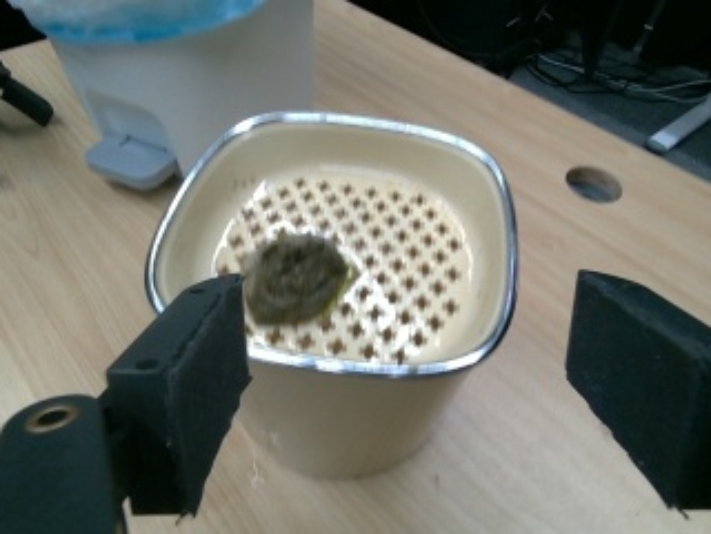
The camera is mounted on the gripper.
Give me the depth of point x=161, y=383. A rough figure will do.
about 0.06 m
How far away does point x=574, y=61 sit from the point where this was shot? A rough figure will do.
about 1.92 m
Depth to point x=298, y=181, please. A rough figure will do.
about 0.25 m
